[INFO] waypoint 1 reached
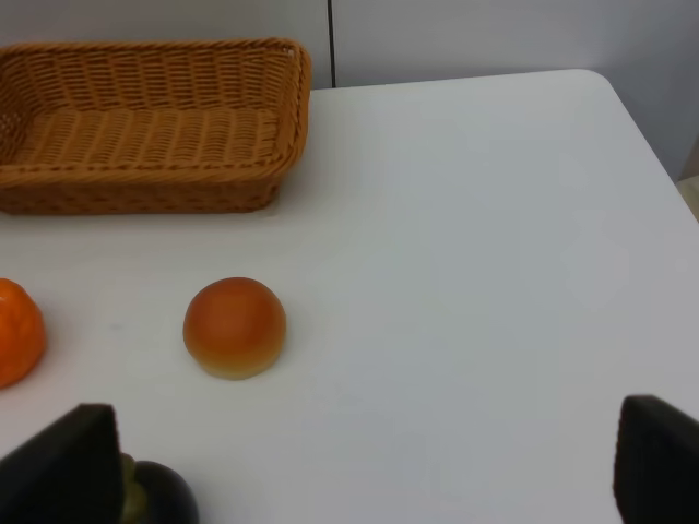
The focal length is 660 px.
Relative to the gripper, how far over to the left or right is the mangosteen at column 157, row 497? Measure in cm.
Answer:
left by 9.5
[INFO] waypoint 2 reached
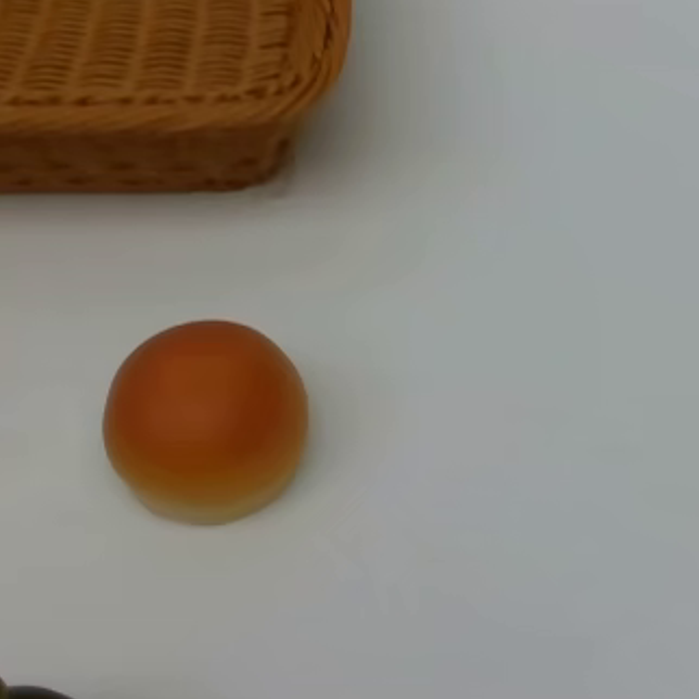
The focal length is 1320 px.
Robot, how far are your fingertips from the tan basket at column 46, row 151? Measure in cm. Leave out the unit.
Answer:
43.7
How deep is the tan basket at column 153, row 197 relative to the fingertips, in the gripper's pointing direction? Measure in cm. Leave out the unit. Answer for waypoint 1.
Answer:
41.0
